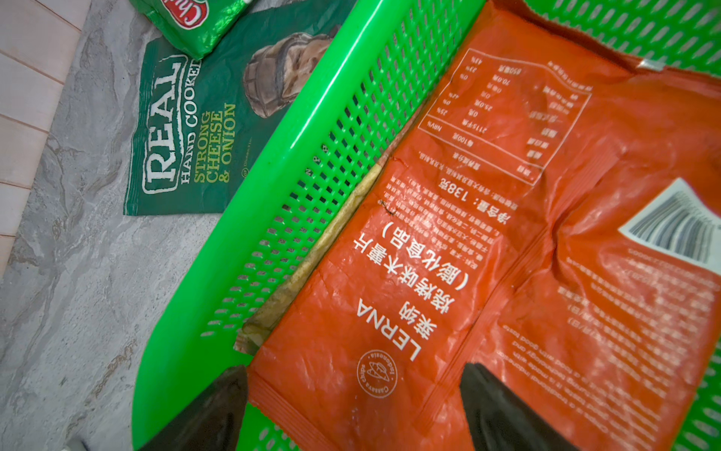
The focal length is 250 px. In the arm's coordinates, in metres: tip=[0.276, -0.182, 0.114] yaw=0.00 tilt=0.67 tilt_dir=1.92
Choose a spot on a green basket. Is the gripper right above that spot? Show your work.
Green basket: pixel (384, 64)
Spot straight below the gripper: (381, 334)
Error right in the picture: about 0.012 m
Error up in the picture: about 0.135 m
Picture right, in the arm's axes = (cos(yaw), sin(yaw)) = (cos(0.00), sin(0.00)) = (1.000, 0.000)
Picture up, in the arm's axes = (-sin(yaw), cos(yaw)) = (0.000, 1.000)
Move = error right * picture right + error up * picture up = 0.012 * (1.000, 0.000) + 0.135 * (0.000, 1.000) = (0.012, 0.135) m
Goal = tip + move = (0.276, -0.182) + (0.012, 0.135) = (0.288, -0.047) m
Length of the move = sqrt(0.012^2 + 0.135^2) = 0.136 m
Lined up (within 0.02 m)? 0.136 >= 0.02, so no
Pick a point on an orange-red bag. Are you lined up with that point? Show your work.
Orange-red bag: pixel (484, 218)
Spot straight below the gripper: (381, 334)
Error right in the picture: about 0.062 m
Error up in the picture: about 0.063 m
Picture right, in the arm's axes = (cos(yaw), sin(yaw)) = (cos(0.00), sin(0.00)) = (1.000, 0.000)
Picture up, in the arm's axes = (-sin(yaw), cos(yaw)) = (0.000, 1.000)
Move = error right * picture right + error up * picture up = 0.062 * (1.000, 0.000) + 0.063 * (0.000, 1.000) = (0.062, 0.063) m
Goal = tip + move = (0.276, -0.182) + (0.062, 0.063) = (0.338, -0.119) m
Length of the move = sqrt(0.062^2 + 0.063^2) = 0.088 m
Lined up (within 0.02 m)? 0.088 >= 0.02, so no
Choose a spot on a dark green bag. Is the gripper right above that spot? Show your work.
Dark green bag: pixel (214, 104)
Spot straight below the gripper: (381, 334)
Error right in the picture: about -0.163 m
Error up in the picture: about 0.187 m
Picture right, in the arm's axes = (cos(yaw), sin(yaw)) = (cos(0.00), sin(0.00)) = (1.000, 0.000)
Picture up, in the arm's axes = (-sin(yaw), cos(yaw)) = (0.000, 1.000)
Move = error right * picture right + error up * picture up = -0.163 * (1.000, 0.000) + 0.187 * (0.000, 1.000) = (-0.163, 0.187) m
Goal = tip + move = (0.276, -0.182) + (-0.163, 0.187) = (0.113, 0.005) m
Length of the move = sqrt((-0.163)^2 + 0.187^2) = 0.248 m
Lined up (within 0.02 m)? 0.248 >= 0.02, so no
